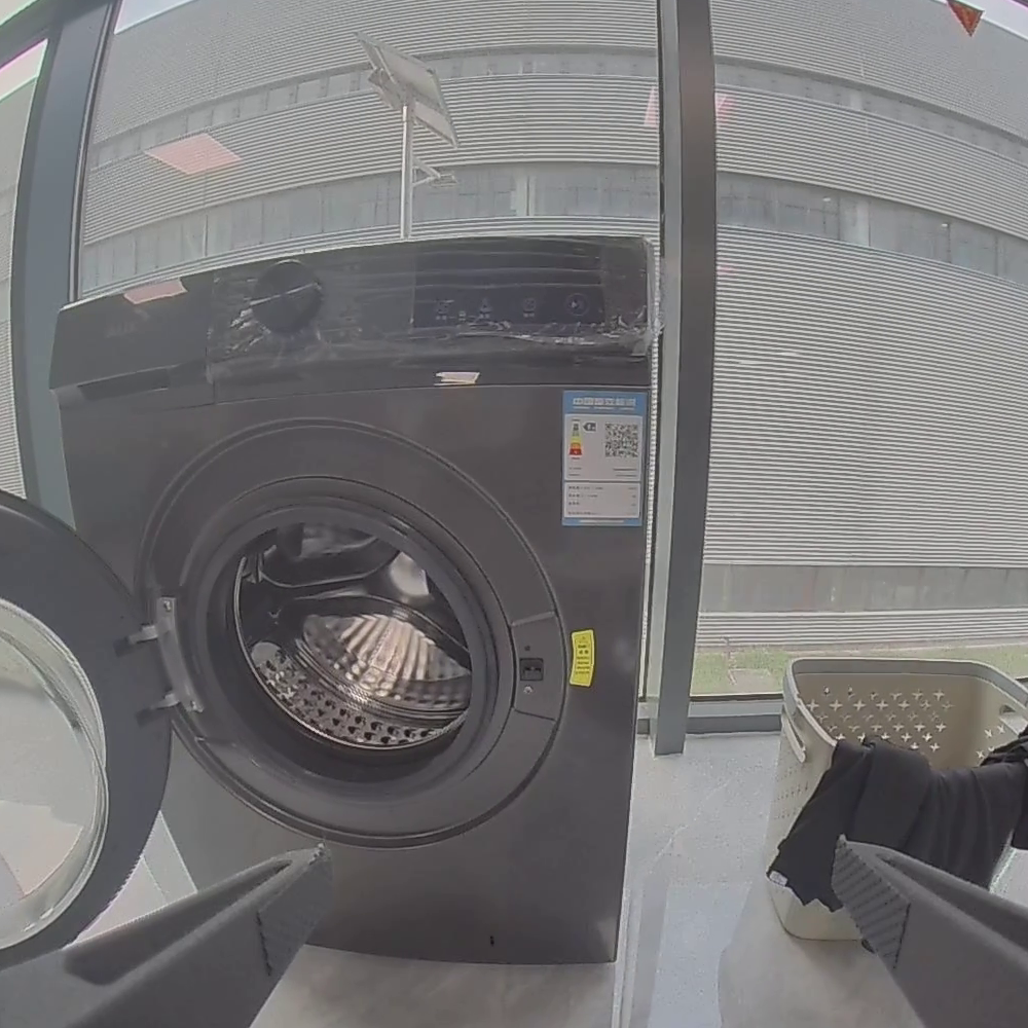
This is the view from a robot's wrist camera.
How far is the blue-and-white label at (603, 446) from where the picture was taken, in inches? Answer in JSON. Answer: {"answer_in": 16.3}
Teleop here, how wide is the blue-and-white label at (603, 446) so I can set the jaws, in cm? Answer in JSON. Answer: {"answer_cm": 6.6}
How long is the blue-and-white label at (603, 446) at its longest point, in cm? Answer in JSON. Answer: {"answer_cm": 10.7}
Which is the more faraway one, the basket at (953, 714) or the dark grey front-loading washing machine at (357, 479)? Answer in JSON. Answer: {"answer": "basket"}
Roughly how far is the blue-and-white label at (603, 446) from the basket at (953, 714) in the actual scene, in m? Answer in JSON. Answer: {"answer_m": 0.751}
